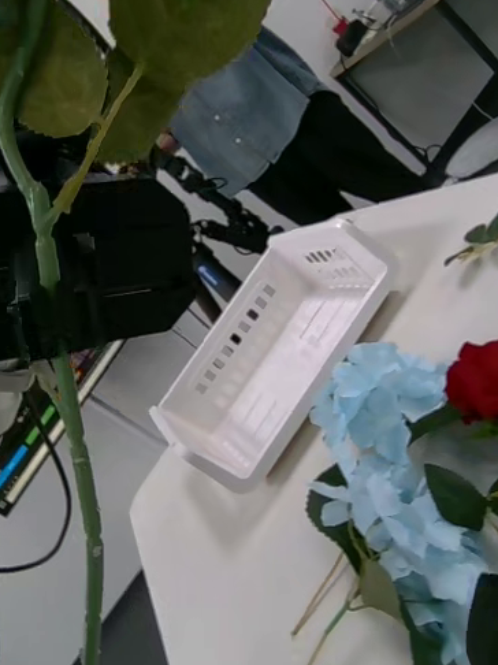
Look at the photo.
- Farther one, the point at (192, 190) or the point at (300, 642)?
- The point at (192, 190)
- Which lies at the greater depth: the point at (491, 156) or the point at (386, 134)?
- The point at (386, 134)
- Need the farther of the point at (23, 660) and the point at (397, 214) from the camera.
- The point at (23, 660)
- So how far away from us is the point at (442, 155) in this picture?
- Approx. 8.6 ft
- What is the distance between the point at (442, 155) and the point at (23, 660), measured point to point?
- Approx. 10.3 ft
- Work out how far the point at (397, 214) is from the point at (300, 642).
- Approx. 2.1 ft
